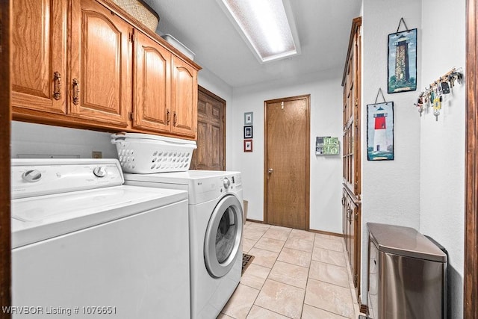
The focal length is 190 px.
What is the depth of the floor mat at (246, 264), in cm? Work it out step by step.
Edge pixels: (244, 253), (241, 275)
Physical size ≈ 24.4 cm
Size in the image = √((244 − 241)² + (275 − 253)²) = 22 px
Distance from the camera = focal length × physical size ÷ size in the image = 190 × 24.4 ÷ 22 = 210.7 cm
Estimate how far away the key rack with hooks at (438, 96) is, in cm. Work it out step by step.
Edge pixels: (453, 67), (421, 115)
Physical size ≈ 30.8 cm
Size in the image = √((453 − 421)² + (115 − 67)²) = 58 px
Distance from the camera = focal length × physical size ÷ size in the image = 190 × 30.8 ÷ 58 = 100.9 cm
